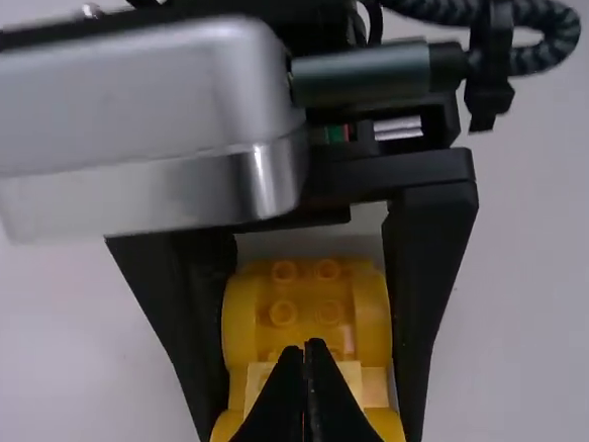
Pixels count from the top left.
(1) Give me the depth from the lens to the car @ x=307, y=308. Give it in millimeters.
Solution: 132 mm
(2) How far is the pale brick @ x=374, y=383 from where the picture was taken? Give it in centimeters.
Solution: 12.7 cm
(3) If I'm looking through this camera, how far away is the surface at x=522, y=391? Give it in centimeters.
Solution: 13.8 cm
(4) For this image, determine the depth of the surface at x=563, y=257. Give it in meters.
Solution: 0.166 m
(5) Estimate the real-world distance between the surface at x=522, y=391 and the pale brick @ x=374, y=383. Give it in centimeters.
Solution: 5.8 cm
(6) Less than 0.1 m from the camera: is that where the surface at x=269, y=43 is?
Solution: yes
